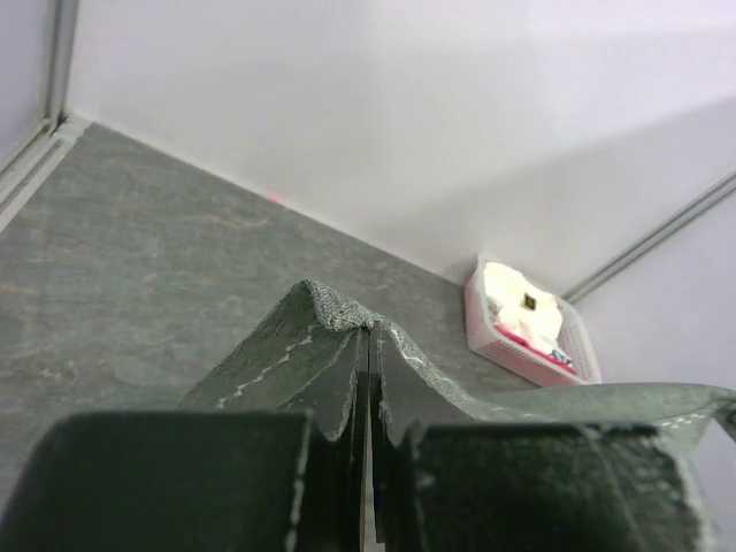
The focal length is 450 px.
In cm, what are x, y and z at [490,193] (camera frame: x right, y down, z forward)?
(24.6, -17.7, 95.2)

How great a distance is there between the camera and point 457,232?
1.028 metres

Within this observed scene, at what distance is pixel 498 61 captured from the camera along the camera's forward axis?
0.758 metres

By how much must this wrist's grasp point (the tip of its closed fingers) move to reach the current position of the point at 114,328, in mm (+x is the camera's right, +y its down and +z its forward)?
(-343, 49, 443)

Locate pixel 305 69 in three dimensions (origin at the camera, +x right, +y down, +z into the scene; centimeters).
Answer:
(-11.7, -35.1, 75.6)

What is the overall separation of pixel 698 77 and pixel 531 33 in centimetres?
32.6

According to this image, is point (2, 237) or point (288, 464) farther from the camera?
point (2, 237)

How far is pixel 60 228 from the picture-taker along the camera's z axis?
635 mm

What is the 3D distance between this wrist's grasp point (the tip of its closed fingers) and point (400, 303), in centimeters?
81.2

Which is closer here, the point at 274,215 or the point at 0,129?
the point at 0,129

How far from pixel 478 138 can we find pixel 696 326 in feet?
1.908

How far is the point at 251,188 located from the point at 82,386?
504 millimetres

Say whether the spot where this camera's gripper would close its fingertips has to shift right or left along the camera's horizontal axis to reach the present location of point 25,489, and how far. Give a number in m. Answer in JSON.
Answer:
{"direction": "left", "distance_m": 0.022}

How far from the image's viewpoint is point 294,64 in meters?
0.751

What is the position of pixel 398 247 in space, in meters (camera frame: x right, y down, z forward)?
(0.056, -0.069, 1.054)

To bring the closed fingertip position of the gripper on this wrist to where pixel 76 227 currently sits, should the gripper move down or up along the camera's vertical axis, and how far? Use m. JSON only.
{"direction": "up", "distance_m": 0.092}

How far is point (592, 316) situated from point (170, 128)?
1.038m

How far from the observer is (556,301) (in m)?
1.152

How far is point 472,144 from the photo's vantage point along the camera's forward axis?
2.853 feet

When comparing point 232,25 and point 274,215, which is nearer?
point 232,25

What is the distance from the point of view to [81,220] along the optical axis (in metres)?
0.661

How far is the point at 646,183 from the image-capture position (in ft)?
3.093

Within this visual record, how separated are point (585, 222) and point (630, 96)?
29.1 centimetres

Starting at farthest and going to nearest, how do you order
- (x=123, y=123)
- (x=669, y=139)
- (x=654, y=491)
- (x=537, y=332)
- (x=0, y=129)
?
1. (x=537, y=332)
2. (x=669, y=139)
3. (x=123, y=123)
4. (x=0, y=129)
5. (x=654, y=491)

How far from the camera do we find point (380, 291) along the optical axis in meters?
0.943

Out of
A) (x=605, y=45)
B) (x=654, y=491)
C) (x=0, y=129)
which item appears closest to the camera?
(x=654, y=491)

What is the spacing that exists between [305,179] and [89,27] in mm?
423
